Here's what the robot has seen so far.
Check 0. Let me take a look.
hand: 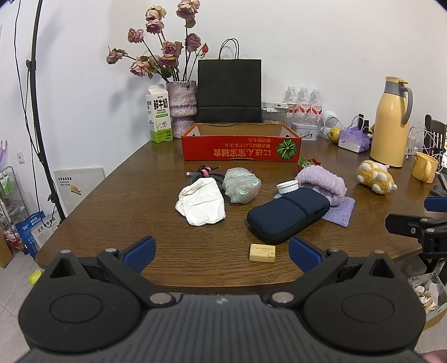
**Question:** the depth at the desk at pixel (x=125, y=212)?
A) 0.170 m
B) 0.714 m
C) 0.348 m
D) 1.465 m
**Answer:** C) 0.348 m

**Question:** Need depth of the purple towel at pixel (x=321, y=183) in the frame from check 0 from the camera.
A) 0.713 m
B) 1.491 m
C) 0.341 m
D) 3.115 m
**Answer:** C) 0.341 m

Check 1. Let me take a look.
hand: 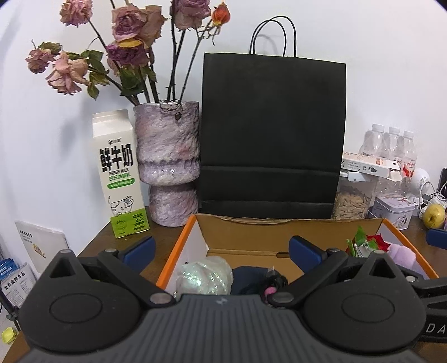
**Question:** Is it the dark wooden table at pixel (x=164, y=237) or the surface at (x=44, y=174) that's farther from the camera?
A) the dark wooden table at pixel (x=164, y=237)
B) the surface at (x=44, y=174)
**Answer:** B) the surface at (x=44, y=174)

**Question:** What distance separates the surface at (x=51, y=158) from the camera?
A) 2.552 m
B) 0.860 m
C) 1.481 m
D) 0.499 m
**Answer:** D) 0.499 m

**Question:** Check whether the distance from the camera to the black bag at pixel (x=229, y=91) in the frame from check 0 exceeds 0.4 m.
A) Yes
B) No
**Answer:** A) Yes

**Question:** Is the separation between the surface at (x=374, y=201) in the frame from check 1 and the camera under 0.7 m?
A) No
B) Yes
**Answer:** B) Yes

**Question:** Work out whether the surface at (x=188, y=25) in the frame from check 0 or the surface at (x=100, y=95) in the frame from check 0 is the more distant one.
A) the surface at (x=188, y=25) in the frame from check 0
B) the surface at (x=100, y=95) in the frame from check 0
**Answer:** B) the surface at (x=100, y=95) in the frame from check 0

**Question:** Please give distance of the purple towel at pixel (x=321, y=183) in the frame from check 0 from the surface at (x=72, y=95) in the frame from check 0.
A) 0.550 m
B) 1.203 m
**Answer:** B) 1.203 m

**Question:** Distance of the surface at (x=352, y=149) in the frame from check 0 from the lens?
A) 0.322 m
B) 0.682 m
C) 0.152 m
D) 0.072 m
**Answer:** B) 0.682 m

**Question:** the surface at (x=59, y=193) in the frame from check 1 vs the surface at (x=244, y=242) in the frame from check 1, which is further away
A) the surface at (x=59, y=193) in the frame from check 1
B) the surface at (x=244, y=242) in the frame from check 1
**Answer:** A) the surface at (x=59, y=193) in the frame from check 1

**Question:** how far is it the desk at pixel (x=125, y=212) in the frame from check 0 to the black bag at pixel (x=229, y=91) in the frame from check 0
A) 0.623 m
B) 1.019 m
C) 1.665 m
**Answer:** A) 0.623 m

